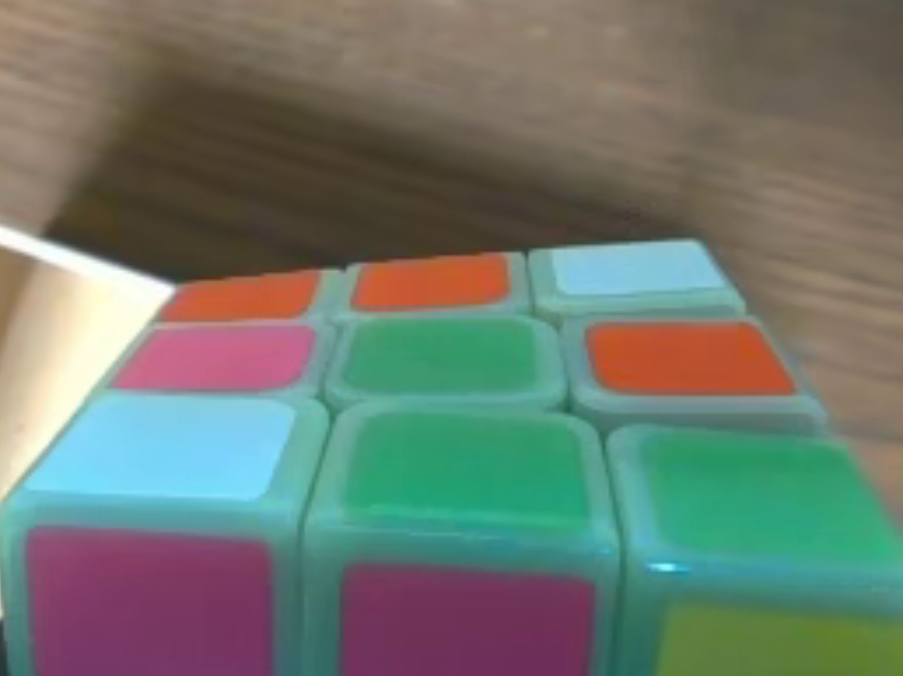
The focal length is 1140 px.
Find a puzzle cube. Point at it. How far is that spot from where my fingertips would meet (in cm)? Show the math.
Where the fingertips would meet: at (442, 675), depth ≈ 9.5 cm
Puzzle cube: at (148, 520), depth ≈ 7.3 cm
Ahead = object depth - fingertip depth = 7.3 - 9.5 = -2.2 cm
Right of the fingertips ≈ -1.9 cm
Down from the fingertips ≈ -1.8 cm
Total distance = √(ahead² + right² + down²) = √((-2.2)² + (-1.9)² + (-1.8)²) = 3.4 cm
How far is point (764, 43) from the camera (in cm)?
32.2
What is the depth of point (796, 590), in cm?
7.0
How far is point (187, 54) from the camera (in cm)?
33.2
